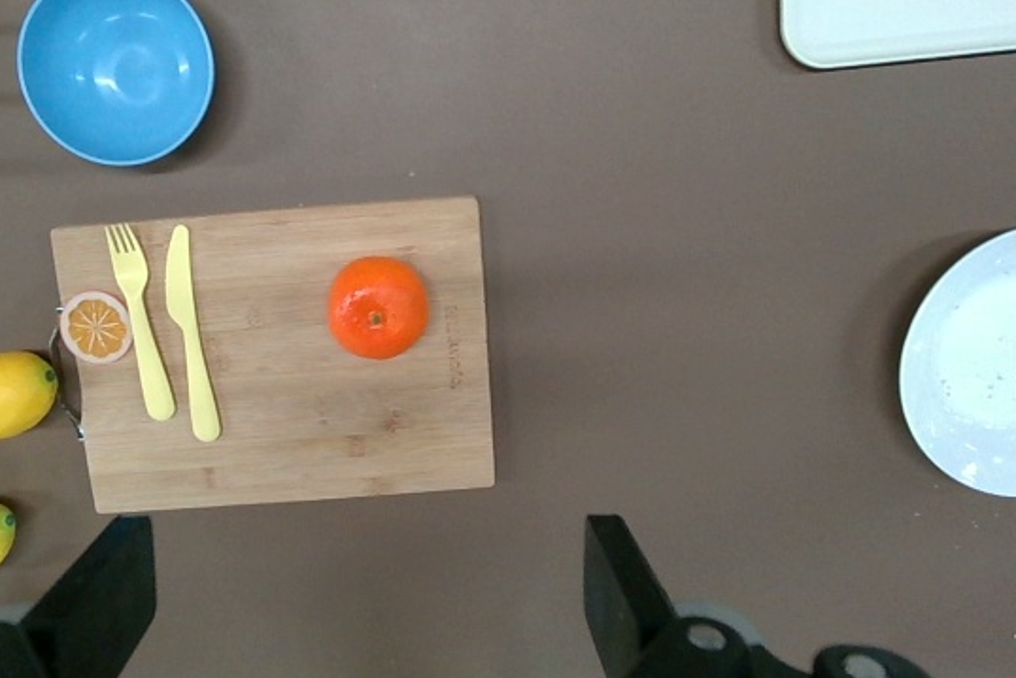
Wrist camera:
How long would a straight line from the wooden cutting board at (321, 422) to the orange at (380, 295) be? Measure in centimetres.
13.9 centimetres

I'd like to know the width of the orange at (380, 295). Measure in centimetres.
7.0 centimetres

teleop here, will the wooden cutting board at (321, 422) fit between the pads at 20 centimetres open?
no

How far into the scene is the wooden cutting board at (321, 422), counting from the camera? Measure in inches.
23.1 inches

